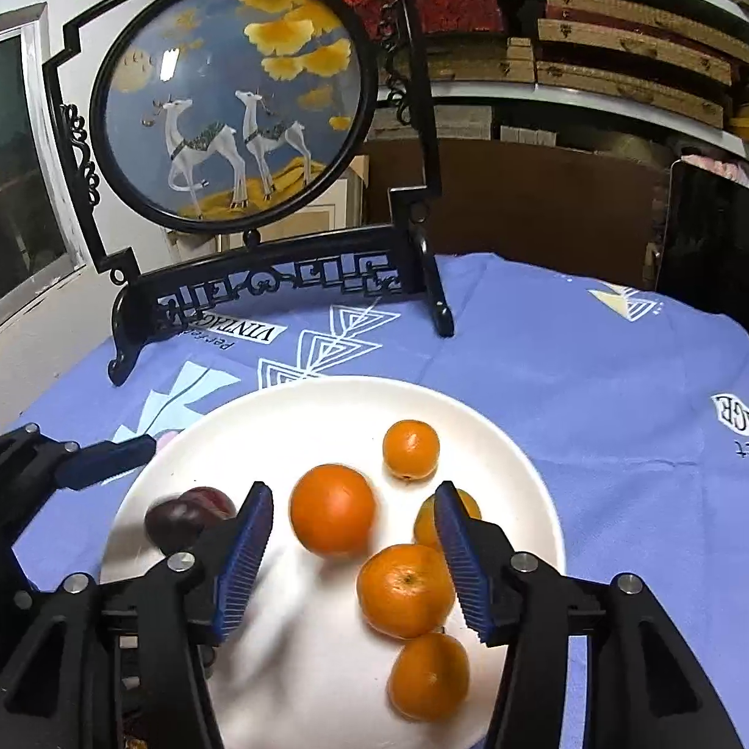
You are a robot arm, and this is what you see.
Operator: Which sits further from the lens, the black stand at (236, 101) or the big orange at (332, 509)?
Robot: The black stand
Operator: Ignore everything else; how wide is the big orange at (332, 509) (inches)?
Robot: About 1.5 in
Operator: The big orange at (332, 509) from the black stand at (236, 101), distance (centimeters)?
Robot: About 36.6 cm
